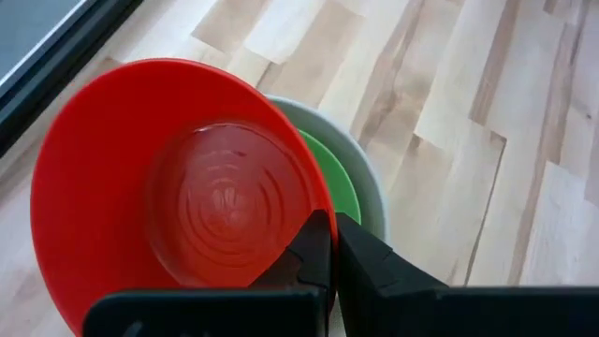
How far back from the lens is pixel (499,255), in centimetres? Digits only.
25.7

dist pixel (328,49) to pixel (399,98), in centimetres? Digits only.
8.2

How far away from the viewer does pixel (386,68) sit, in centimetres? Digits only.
29.3

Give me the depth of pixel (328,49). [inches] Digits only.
11.4

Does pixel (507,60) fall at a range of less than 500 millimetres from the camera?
Yes.

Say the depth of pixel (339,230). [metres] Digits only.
0.089

